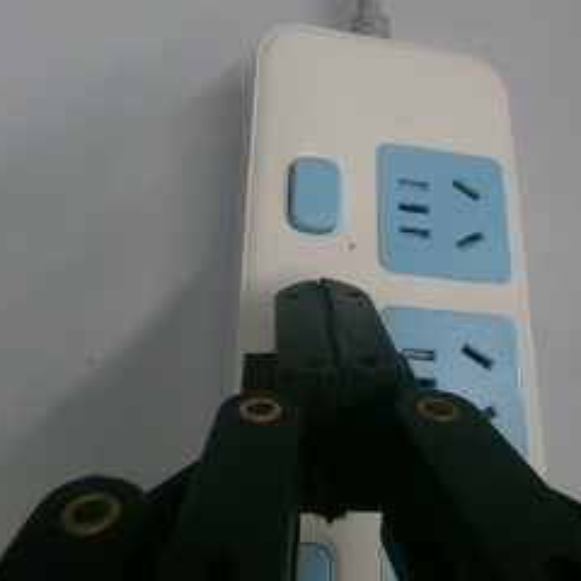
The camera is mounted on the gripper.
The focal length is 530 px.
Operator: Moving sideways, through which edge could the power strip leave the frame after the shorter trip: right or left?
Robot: Right.
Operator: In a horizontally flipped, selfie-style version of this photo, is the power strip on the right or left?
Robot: Left.
